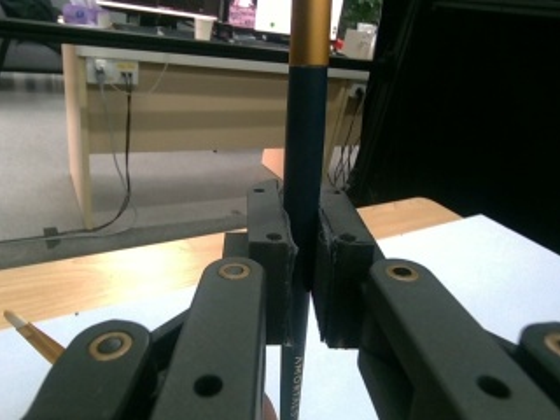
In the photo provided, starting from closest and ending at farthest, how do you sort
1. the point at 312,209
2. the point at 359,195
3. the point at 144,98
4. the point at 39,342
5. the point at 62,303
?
the point at 312,209, the point at 39,342, the point at 62,303, the point at 144,98, the point at 359,195

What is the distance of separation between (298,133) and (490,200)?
1.34 meters

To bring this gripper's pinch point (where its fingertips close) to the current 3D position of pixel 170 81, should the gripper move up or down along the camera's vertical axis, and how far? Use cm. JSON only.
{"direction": "up", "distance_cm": 48.6}

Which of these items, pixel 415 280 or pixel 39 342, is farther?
pixel 39 342

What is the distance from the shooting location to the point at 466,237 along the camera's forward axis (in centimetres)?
54.8

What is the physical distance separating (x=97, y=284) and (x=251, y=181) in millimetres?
1906

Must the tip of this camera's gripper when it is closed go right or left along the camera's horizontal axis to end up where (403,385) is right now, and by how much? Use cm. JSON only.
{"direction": "right", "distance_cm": 1.9}

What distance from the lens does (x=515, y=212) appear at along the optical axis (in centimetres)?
119.1

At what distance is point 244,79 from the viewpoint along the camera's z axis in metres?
1.56

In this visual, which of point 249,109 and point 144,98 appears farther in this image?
point 249,109

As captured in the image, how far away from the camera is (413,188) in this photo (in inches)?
58.37

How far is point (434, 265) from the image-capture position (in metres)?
0.47

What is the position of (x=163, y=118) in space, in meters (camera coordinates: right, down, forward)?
(-0.460, -0.362, 1.468)

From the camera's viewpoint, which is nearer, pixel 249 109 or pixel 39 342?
pixel 39 342

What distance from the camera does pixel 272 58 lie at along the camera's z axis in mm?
1181

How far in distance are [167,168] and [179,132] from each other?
0.71m

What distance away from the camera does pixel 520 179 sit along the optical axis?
3.844 ft

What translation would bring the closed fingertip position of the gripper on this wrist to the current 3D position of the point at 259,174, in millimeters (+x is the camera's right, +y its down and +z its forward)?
(-130, -224, 2237)

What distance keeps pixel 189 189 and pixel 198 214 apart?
253 mm

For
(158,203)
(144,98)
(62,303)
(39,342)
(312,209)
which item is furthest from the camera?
(158,203)

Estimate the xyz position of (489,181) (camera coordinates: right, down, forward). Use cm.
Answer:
(66.4, -9.2, 124.9)

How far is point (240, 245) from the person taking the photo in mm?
89

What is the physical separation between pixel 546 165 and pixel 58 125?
272.4 cm

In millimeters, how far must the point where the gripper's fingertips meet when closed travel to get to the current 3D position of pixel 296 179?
22

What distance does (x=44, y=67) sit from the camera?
2.95 m

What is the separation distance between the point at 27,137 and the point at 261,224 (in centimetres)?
272.7

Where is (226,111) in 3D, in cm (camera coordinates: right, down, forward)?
(-22.8, -41.9, 159.6)
